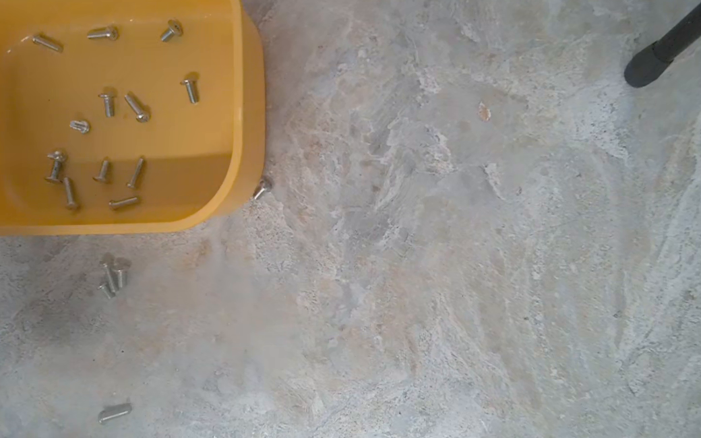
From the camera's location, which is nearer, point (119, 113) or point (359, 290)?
point (359, 290)

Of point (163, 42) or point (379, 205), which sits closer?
point (379, 205)

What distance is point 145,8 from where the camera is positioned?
0.340 metres

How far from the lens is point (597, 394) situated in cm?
28.5

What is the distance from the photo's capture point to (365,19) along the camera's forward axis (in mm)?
320

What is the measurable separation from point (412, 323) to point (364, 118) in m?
0.137

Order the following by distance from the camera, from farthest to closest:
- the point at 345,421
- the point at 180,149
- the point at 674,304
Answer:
the point at 180,149 > the point at 345,421 > the point at 674,304

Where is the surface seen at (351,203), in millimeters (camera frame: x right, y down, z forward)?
(2, -10, 322)

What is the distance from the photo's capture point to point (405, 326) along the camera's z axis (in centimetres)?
31.3

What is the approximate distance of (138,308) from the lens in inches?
14.14

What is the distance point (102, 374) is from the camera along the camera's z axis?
0.366 meters

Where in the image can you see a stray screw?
[260, 188]

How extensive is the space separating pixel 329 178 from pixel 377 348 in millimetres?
116

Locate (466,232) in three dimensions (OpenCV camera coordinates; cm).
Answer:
(7.9, 0.9, 30.4)

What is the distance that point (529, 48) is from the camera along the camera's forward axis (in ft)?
0.966

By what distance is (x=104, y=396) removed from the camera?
0.366 metres

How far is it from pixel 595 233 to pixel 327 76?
207 millimetres

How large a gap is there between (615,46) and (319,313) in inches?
10.17
